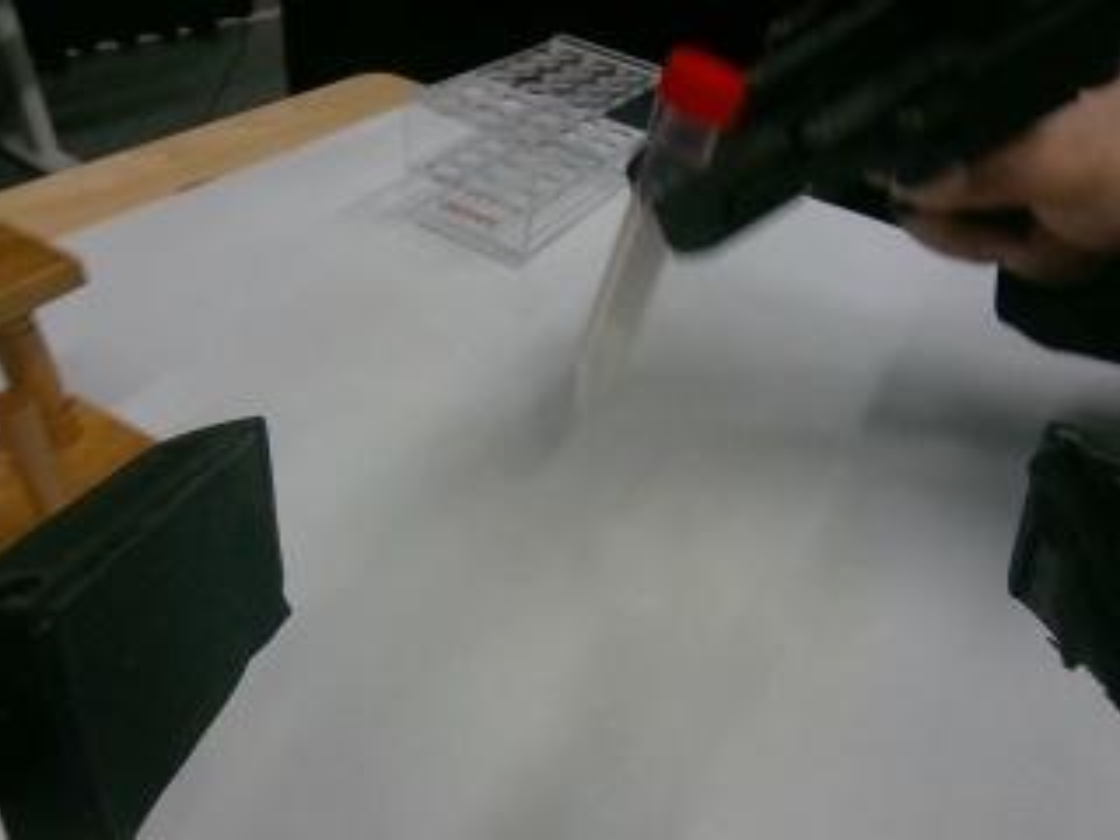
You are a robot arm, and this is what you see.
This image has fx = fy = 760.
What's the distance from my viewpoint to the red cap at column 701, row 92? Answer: 19.4 cm.
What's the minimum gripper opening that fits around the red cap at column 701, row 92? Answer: 2.2 cm.
